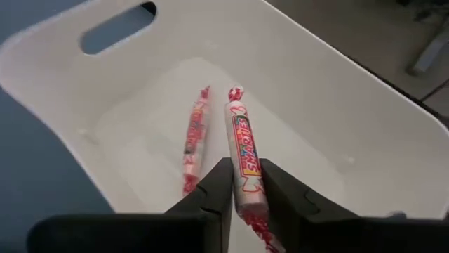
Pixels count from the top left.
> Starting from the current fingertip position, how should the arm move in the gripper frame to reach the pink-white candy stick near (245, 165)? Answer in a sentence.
Your fingertips get to the pink-white candy stick near (245, 165) if you move the hand 0.2 cm left, 0.8 cm up and 1.3 cm back.
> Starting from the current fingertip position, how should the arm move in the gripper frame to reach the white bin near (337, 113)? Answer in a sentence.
Your fingertips get to the white bin near (337, 113) if you move the hand 6.0 cm right, 1.3 cm up and 4.3 cm forward.
